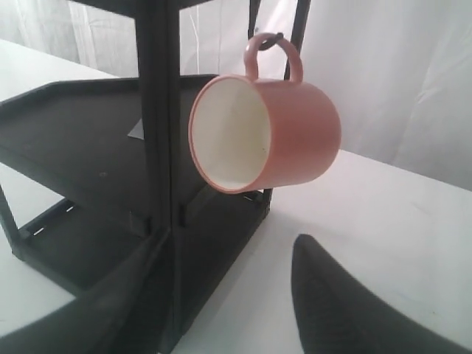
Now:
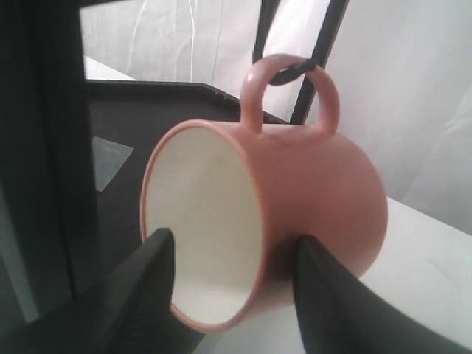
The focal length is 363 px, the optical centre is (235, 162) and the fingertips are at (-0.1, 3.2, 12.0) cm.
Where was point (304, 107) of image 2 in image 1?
[288, 76]
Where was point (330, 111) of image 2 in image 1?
[296, 69]
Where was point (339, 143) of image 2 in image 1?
[306, 87]
